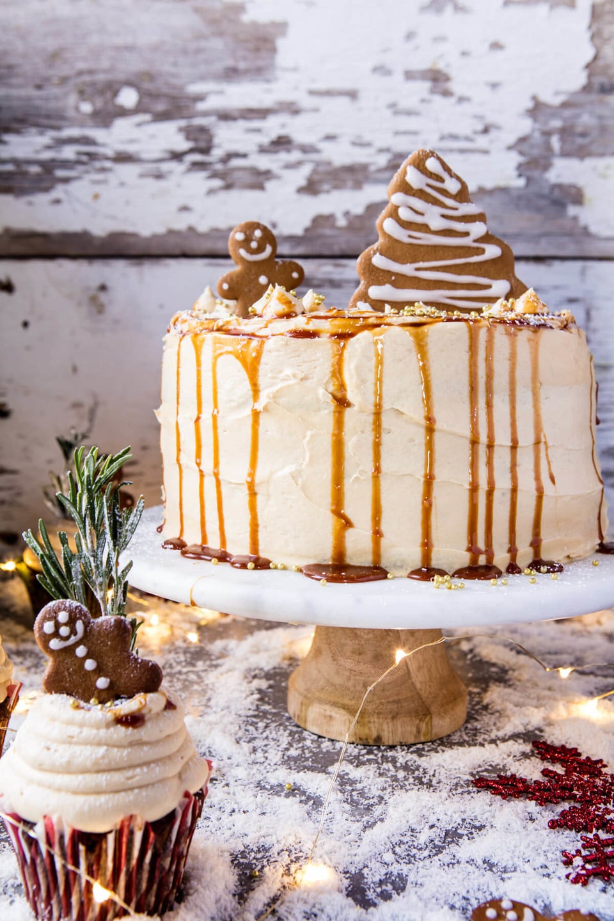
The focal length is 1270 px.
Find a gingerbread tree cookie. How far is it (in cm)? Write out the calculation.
Position in the image: (433, 246)
Edges: (394, 176), (471, 309)
Span in the image = sqrt((471 - 394)**2 + (309 - 176)**2) = 154 px
Physical span ~ 7.3 cm
Depth = focal length * physical span / span in the image = 1270 * 7.3 / 154 = 60.2 cm
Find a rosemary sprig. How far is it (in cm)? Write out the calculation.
Position in the image: (91, 537)
Edges: (87, 607), (96, 449)
Span in the image = sqrt((96 - 87)**2 + (607 - 449)**2) = 158 px
Physical span ~ 6.3 cm
Depth = focal length * physical span / span in the image = 1270 * 6.3 / 158 = 50.6 cm
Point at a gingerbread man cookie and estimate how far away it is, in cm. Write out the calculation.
Position in the image: (91, 655)
Edges: (35, 621), (153, 691)
Span in the image = sqrt((153 - 35)**2 + (691 - 621)**2) = 137 px
Physical span ~ 4.9 cm
Depth = focal length * physical span / span in the image = 1270 * 4.9 / 137 = 45.4 cm
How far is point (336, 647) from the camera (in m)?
0.60
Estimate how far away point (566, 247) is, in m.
0.80
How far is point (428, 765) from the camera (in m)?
0.56
